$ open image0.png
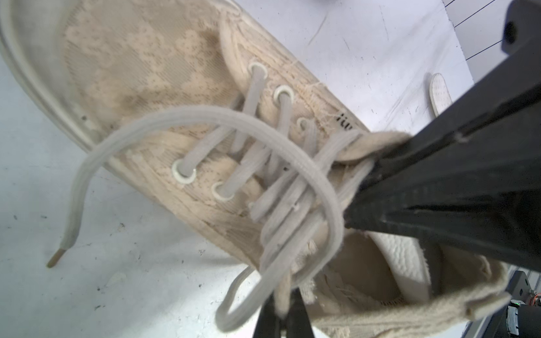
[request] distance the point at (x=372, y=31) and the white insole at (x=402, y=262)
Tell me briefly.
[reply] Around 31 centimeters.
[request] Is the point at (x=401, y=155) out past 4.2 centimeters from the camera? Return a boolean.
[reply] true
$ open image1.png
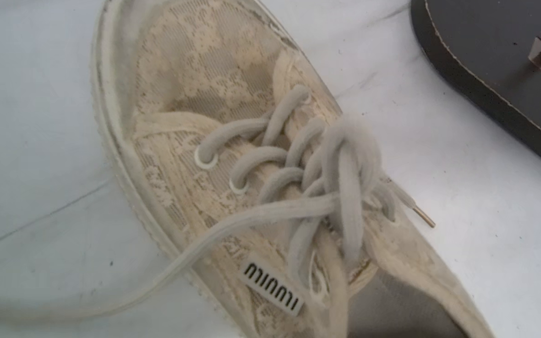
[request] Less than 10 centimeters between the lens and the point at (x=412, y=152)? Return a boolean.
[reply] false
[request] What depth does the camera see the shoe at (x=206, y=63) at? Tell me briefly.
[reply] Approximately 16 centimeters.
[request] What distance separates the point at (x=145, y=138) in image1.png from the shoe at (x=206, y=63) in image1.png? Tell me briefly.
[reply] Roughly 5 centimeters in a straight line.
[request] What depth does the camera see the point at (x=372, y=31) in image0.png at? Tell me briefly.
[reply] About 30 centimeters from the camera.
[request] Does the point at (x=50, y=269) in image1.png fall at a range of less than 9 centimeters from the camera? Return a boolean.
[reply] false
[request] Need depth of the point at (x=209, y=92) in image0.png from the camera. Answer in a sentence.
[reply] I'd estimate 10 centimeters.
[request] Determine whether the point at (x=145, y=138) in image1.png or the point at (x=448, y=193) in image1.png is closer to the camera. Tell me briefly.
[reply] Looks like the point at (x=145, y=138) in image1.png.
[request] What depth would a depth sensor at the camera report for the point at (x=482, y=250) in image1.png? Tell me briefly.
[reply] Close to 17 centimeters.
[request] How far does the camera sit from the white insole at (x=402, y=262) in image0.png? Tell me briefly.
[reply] About 9 centimeters.
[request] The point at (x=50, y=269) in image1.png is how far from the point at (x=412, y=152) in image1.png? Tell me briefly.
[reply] 19 centimeters or so.
